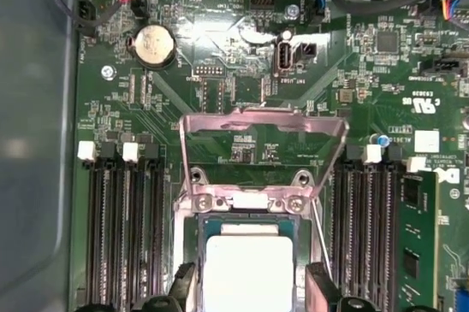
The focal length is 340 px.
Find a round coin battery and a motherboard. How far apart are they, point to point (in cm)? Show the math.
Round coin battery: pixel (152, 44), depth ≈ 17.1 cm
Motherboard: pixel (216, 71), depth ≈ 17.8 cm
Gap across the image ≈ 3.4 cm
Depth gap = 17.8 − 17.1 = 0.7 cm
Total distance = √(gap across the image² + depth gap²) = √(3.4² + 0.7²) = 3.5 cm
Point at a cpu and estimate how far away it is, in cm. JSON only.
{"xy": [247, 281], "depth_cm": 16.6}
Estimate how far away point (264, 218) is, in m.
0.173
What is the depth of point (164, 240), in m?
0.173
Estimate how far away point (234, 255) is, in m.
0.167
